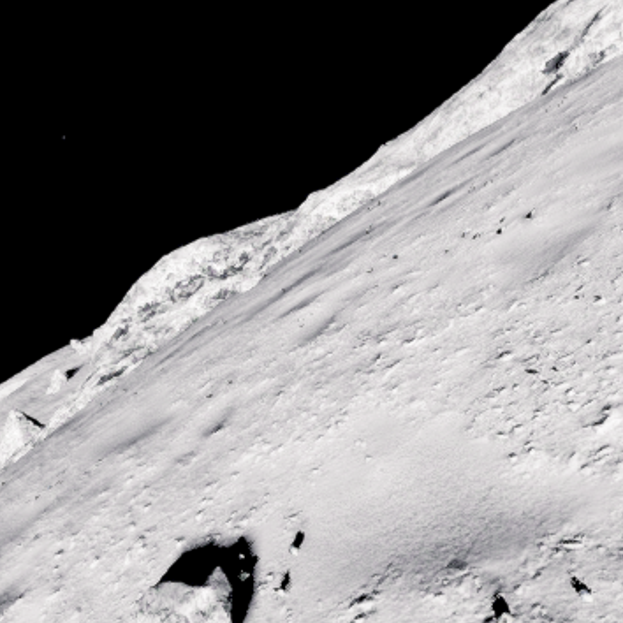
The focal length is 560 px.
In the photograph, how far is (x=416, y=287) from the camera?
5347 millimetres

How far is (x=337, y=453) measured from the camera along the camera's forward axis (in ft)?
12.6

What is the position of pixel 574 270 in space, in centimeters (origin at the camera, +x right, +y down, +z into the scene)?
(174, -30, 419)

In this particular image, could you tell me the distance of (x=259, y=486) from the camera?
399 centimetres

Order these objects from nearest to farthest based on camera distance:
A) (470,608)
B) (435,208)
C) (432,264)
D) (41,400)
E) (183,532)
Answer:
(470,608) < (183,532) < (432,264) < (435,208) < (41,400)

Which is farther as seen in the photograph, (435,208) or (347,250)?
(347,250)

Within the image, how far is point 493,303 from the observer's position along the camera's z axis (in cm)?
439

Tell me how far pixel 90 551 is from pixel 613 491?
12.1 feet

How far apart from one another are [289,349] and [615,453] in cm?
337

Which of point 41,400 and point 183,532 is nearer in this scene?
point 183,532

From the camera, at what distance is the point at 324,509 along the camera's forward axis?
344cm

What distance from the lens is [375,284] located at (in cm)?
562

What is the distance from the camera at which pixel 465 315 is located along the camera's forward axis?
446 cm

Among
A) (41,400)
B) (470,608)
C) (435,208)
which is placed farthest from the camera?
(41,400)

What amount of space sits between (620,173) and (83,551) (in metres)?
5.37

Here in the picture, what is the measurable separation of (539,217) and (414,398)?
226 centimetres

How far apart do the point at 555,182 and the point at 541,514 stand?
12.5 ft

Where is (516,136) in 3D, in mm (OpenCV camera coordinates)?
(2744, -2446, 8233)

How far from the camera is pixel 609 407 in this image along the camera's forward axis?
301 cm

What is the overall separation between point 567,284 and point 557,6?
18.5 meters

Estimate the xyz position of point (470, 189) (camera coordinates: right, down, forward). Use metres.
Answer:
(1.83, -1.48, 7.06)

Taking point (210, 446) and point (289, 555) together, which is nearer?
point (289, 555)

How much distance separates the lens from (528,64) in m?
11.1
